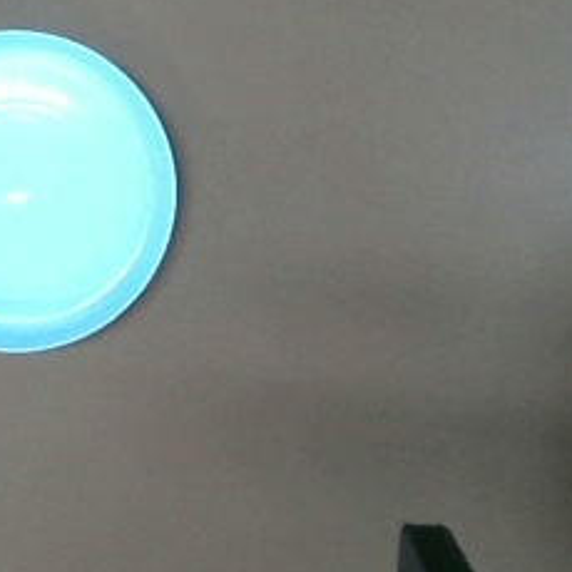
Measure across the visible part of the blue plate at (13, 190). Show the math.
Real span ~ 18.6 cm
Edge pixels: (14, 31), (14, 351)
Apparent span = 351 - 31 = 320 px
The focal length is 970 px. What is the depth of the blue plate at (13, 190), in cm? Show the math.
Distance from the camera = focal length * real span / apparent span = 970 * 18.6 / 320 = 56.4 cm
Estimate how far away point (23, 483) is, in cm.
58.2
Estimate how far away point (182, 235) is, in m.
0.58
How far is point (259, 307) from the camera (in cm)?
58.0
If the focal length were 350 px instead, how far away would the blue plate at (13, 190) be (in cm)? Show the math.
Distance from the camera = focal length * real span / apparent span = 350 * 18.6 / 320 = 20.3 cm
